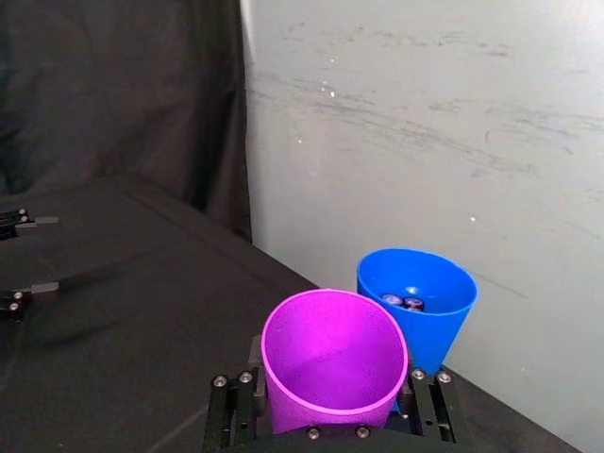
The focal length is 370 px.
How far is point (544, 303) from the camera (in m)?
0.537
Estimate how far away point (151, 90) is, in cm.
78.0
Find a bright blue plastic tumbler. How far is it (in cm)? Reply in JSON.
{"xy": [399, 273], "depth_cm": 23.0}
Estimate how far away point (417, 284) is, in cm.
23.0
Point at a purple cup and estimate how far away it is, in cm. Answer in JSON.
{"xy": [334, 348], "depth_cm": 16.1}
